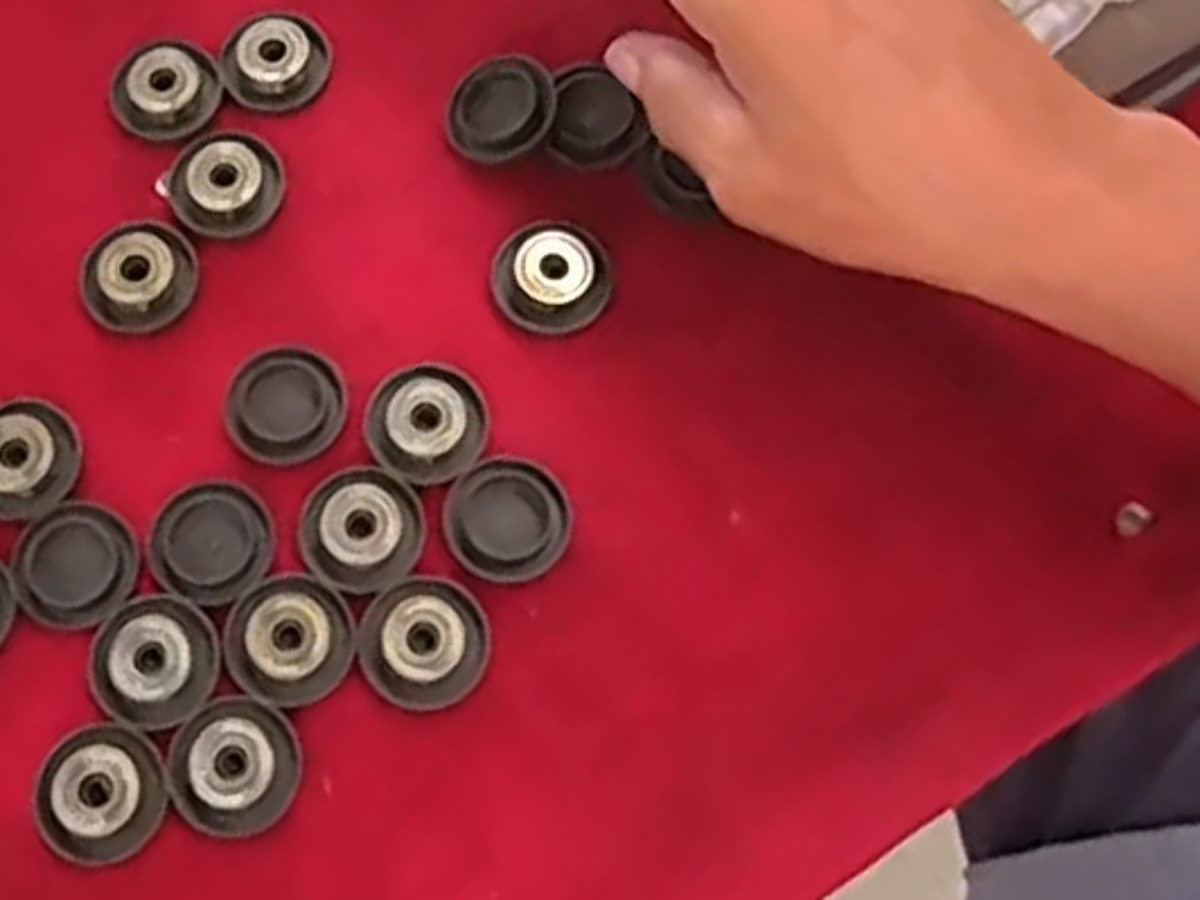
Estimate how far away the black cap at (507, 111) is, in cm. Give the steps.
Opposite edges: (501, 56), (500, 167)
Physical size ~ 3.2 cm
Apparent size = sqrt((501 - 500)**2 + (167 - 56)**2) = 111 px
Focal length ~ 1400 px
Distance = focal length * physical size / apparent size = 1400 * 3.2 / 111 = 40.4 cm
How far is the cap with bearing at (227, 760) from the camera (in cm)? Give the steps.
Opposite edges: (237, 697), (237, 840)
Physical size ~ 3.6 cm
Apparent size = 840 - 697 = 143 px
Distance = focal length * physical size / apparent size = 1400 * 3.6 / 143 = 35.2 cm
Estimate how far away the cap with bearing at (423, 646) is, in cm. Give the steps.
Opposite edges: (423, 578), (423, 714)
Physical size ~ 3.5 cm
Apparent size = 714 - 578 = 136 px
Distance = focal length * physical size / apparent size = 1400 * 3.5 / 136 = 36.0 cm
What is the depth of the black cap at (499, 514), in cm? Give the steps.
Opposite edges: (441, 520), (572, 520)
Physical size ~ 3.5 cm
Apparent size = 572 - 441 = 131 px
Distance = focal length * physical size / apparent size = 1400 * 3.5 / 131 = 37.4 cm
